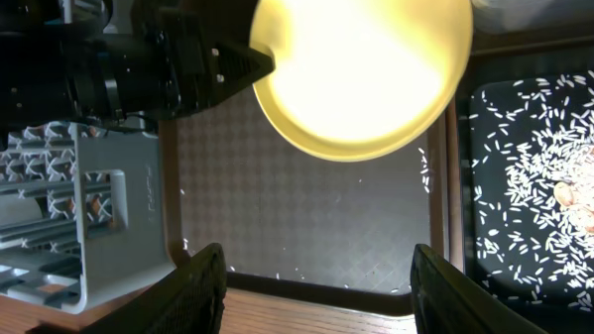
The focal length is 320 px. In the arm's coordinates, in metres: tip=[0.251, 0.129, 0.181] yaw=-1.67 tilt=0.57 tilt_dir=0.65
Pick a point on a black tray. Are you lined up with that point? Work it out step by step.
Black tray: pixel (492, 67)
Where the gripper would land: (407, 192)
Gap right in the image ≈ 0.062 m
Gap up in the image ≈ 0.099 m
Image right, in the arm's axes = (cos(yaw), sin(yaw)) = (cos(-1.67), sin(-1.67)) = (-0.099, -0.995)
Image up, in the arm's axes = (-sin(yaw), cos(yaw)) = (0.995, -0.099)
Move = gap right × image right + gap up × image up = 0.062 × (-0.099, -0.995) + 0.099 × (0.995, -0.099) = (0.092, -0.071) m
Target = tip + move = (0.251, 0.129) + (0.092, -0.071) = (0.343, 0.058) m
Distance to move = √(0.092² + (-0.071)²) = 0.116 m
Lined up (within 0.02 m)? 0.116 ≥ 0.02, so no
